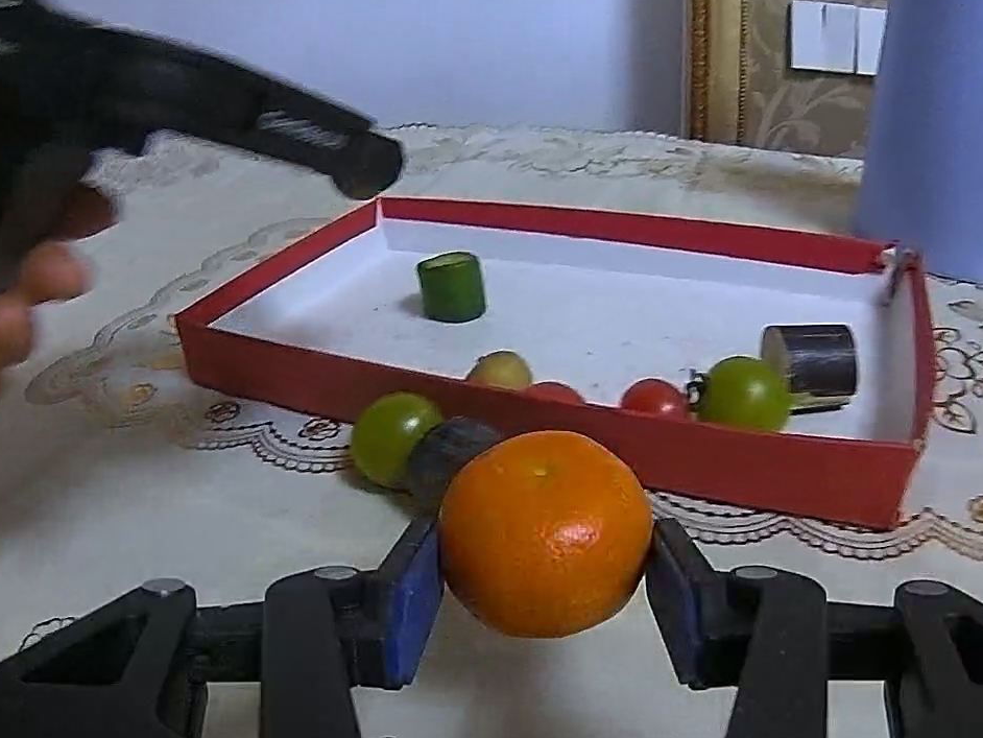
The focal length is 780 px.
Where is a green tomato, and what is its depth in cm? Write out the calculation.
Location: (393, 424)
Edge pixels: (363, 475), (415, 395)
Size in pixels = √((415 - 363)² + (475 - 395)²) = 95 px
True size ≈ 3.4 cm
Depth = focal length · true size / size in pixels = 780 · 3.4 / 95 = 27.9 cm
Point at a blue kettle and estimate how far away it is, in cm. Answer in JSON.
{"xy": [979, 145], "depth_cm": 40.4}
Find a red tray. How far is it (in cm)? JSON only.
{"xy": [607, 301], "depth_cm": 41.1}
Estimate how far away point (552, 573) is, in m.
0.119
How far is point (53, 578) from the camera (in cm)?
22.9
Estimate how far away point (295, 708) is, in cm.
6.4
